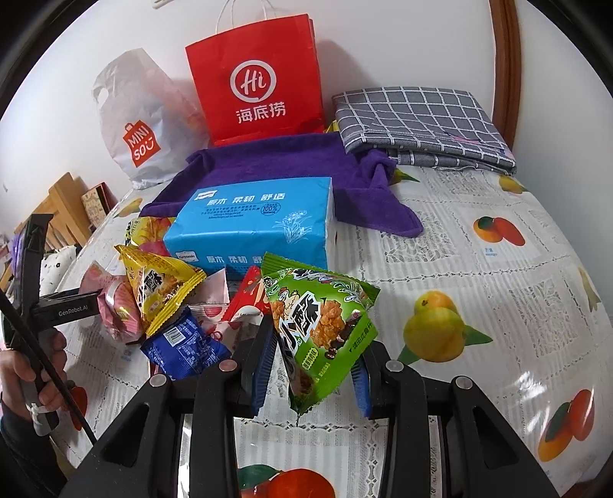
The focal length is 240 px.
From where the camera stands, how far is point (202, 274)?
189 millimetres

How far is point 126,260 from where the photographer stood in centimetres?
16.4

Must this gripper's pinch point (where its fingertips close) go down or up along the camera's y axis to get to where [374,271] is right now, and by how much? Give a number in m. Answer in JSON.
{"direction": "up", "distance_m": 0.027}

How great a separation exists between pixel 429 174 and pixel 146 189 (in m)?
0.586

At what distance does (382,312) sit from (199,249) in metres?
0.165

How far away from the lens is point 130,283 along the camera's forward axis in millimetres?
162

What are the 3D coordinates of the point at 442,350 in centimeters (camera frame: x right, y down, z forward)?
(9.7, 6.6, 14.6)

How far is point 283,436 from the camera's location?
120 millimetres

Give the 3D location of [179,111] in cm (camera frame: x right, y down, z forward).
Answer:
(-26.6, -30.1, 35.0)

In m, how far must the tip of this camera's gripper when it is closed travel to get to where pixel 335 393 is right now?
0.054

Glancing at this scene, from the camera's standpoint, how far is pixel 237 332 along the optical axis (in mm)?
160

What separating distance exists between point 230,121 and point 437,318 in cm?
45.6

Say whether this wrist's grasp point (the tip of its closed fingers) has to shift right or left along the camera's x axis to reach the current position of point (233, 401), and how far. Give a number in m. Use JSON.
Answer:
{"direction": "left", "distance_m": 0.026}

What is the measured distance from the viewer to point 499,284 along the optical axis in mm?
173

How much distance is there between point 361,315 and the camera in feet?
0.252

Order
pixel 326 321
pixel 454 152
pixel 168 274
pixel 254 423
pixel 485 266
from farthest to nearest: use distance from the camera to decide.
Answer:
pixel 454 152 > pixel 485 266 > pixel 168 274 > pixel 254 423 > pixel 326 321

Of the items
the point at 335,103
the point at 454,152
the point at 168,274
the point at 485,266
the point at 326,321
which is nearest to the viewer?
the point at 326,321

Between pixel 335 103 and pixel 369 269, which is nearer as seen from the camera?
pixel 369 269

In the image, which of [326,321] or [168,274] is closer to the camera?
[326,321]

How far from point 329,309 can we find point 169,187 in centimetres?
36.8

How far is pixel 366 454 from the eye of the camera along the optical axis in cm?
10.6

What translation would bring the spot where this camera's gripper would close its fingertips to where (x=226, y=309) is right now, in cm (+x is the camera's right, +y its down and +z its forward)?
(-6.7, 0.1, 4.3)

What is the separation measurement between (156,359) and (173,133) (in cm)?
43.4

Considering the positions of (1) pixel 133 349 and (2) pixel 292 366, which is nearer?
(2) pixel 292 366

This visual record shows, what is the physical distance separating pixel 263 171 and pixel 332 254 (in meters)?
0.237

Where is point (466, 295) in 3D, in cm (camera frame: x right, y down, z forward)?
(13.7, 3.1, 17.4)

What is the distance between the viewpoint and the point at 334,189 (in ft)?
0.779
